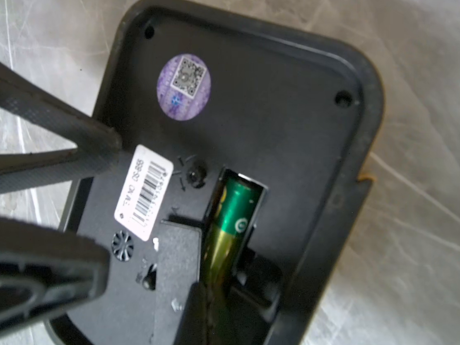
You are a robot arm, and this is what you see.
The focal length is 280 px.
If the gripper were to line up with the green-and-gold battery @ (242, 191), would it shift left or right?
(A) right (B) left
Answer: (A)
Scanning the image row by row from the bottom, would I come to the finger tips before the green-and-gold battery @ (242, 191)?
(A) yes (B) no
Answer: (A)
